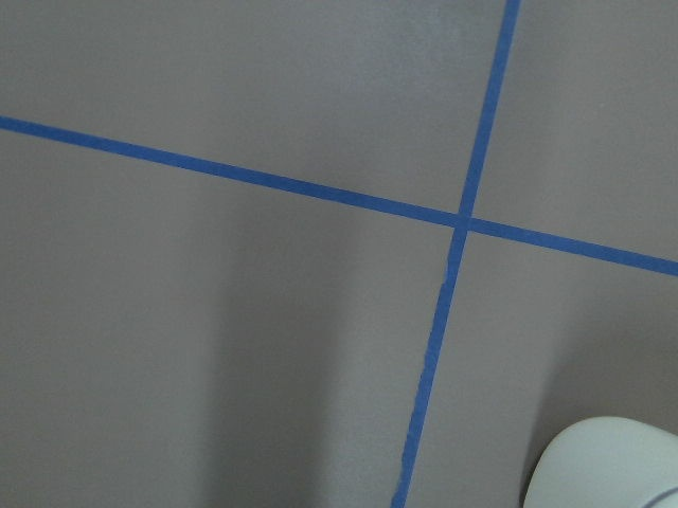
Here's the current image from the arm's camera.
Prompt: Give me the depth of the point at (596, 376). Roughly is fine. Say it as you would aloud.
Response: Thirty-five centimetres.

Prompt: does the camera sit more than 17 centimetres from the point at (303, 376)
True or false?
Response: True.

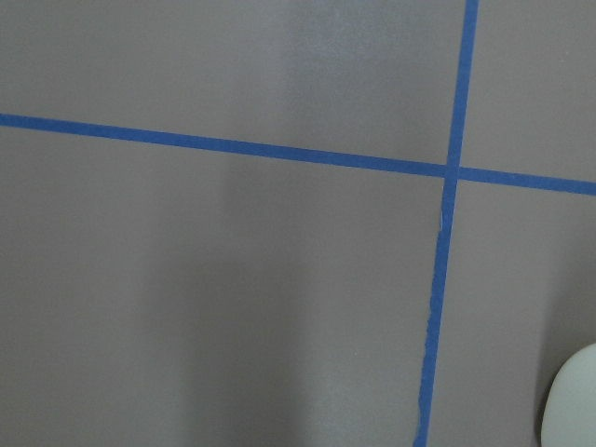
Prompt: Give me the depth of the point at (399, 65). Roughly is fine. Say it as you would aloud.
Response: Thirty-four centimetres.

Prompt: does the camera sit more than 10 centimetres from the point at (399, 194)
True or false?
Response: True.

